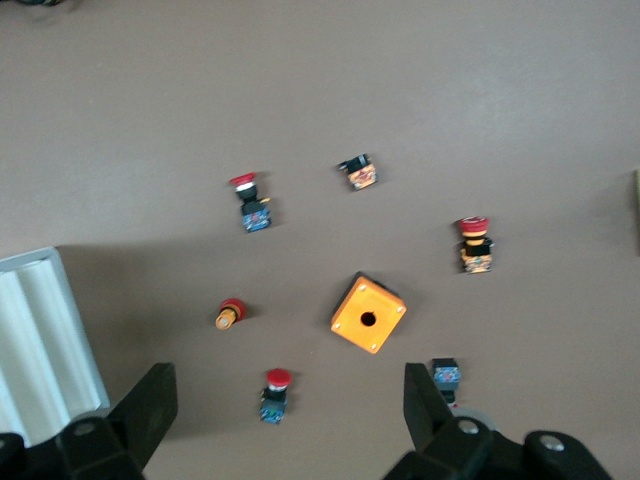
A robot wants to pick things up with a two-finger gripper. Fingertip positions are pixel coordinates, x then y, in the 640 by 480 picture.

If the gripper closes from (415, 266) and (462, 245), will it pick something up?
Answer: No

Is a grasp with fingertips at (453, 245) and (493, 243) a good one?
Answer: Yes

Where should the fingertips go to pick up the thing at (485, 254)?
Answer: [[452, 245], [494, 241]]

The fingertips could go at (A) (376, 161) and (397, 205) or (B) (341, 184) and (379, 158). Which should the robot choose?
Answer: B

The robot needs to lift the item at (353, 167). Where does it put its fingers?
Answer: [[342, 181], [377, 160]]

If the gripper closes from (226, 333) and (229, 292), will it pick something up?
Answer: Yes

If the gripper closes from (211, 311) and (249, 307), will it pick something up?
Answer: Yes

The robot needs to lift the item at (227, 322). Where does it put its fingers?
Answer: [[229, 293], [233, 333]]

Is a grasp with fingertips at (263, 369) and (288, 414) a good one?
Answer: Yes

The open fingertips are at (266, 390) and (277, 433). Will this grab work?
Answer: No

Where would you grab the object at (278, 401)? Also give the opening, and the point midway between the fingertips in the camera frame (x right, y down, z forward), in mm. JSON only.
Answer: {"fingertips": [[258, 389], [293, 396]], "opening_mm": 57, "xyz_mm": [-74, 235, 611]}

